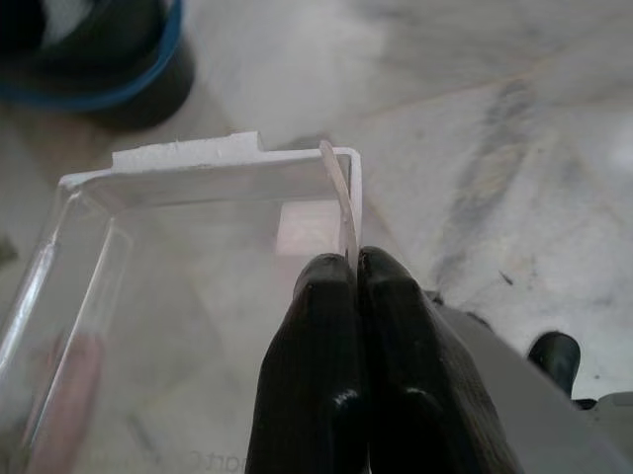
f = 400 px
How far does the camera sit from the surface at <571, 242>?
62.2 centimeters
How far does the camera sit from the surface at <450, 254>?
63.8 centimeters
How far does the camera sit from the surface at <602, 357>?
60.0 centimeters
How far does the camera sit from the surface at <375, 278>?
7.5 centimeters
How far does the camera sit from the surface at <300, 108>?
70.0 centimeters
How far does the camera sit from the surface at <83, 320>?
13.9 centimeters
